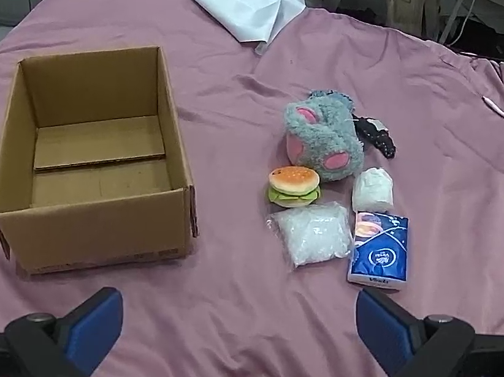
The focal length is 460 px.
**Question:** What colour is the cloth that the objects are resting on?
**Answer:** The cloth is a dusty pink or mauve colour.

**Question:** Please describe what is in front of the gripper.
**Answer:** An open, empty cardboard box stands on the left of a wrinkled cloth. To its right is a group of small items, including a fluffy toy, a toy burger, a clear bag with something white in it and a packet. Two gripper fingers show at the bottom corners.

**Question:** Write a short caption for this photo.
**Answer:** An empty cardboard box sits beside a small cluster of toys and packets on a cloth-covered surface.

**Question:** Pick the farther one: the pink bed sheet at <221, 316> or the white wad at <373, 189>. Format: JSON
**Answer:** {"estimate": "white wad"}

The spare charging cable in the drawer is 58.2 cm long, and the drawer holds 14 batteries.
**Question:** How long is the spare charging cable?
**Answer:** The spare charging cable is 58.2 cm long.

